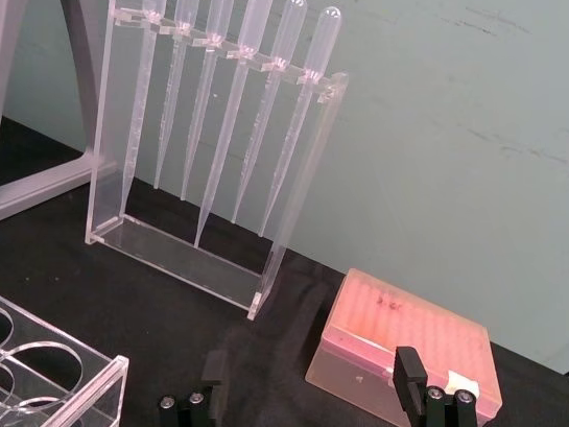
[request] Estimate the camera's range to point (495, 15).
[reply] Depth: 51.9 cm.
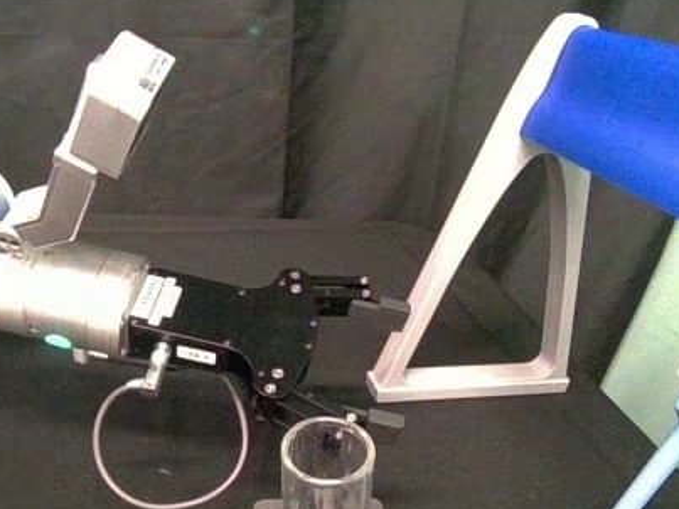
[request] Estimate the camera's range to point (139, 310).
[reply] Depth: 33.9 cm.
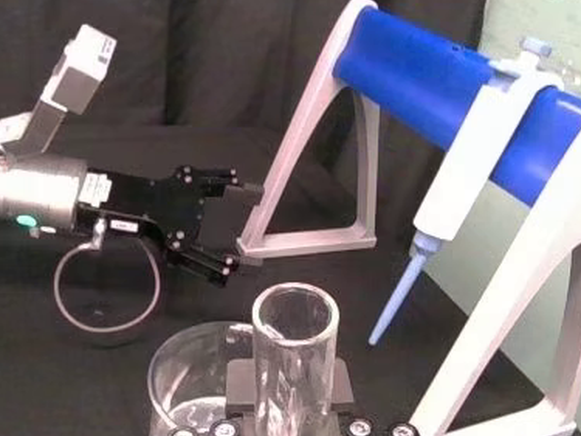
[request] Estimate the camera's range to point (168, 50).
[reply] Depth: 88.0 cm.
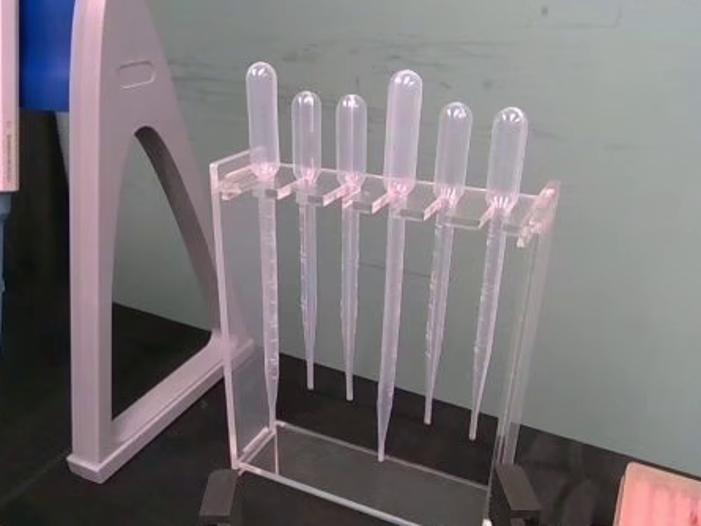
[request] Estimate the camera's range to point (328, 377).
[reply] Depth: 45.3 cm.
